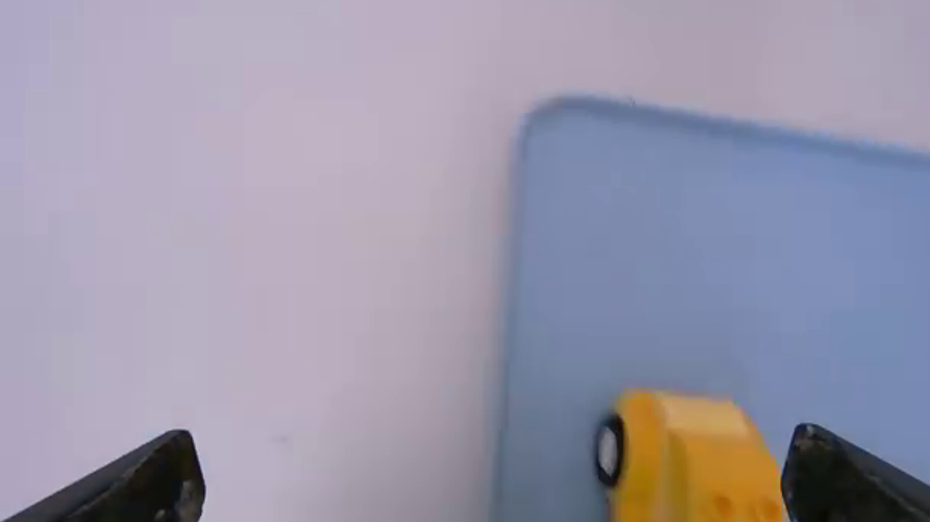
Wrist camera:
Q: lateral delta fingertips to the black wheel at (608, 441)
A: right by 4.6 cm
Q: Compute the distance along the gripper's forward axis from the finger tips to the black wheel at (608, 441).
A: 11.1 cm
Q: In gripper coordinates, how is the yellow car offset from the fingertips?
A: right by 6.3 cm / down by 8.0 cm / forward by 7.3 cm
